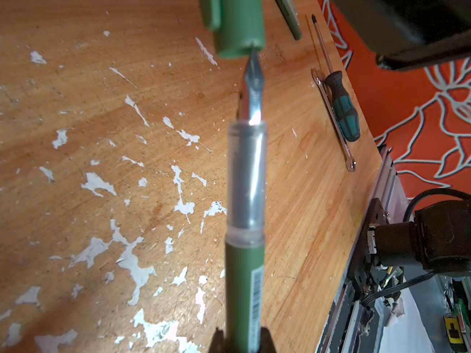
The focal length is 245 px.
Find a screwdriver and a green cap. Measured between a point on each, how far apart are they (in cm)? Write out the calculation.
Screwdriver: at (343, 106), depth ≈ 39.4 cm
Green cap: at (239, 23), depth ≈ 5.5 cm
Gap across the image ≈ 20.1 cm
Depth gap = 39.4 - 5.5 = 33.9 cm
Total distance = sqrt(gap across the image^2 + depth gap^2) = sqrt(20.1^2 + 33.9^2) = 39.4 cm
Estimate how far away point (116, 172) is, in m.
0.156
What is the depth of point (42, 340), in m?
0.118
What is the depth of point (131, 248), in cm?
15.3
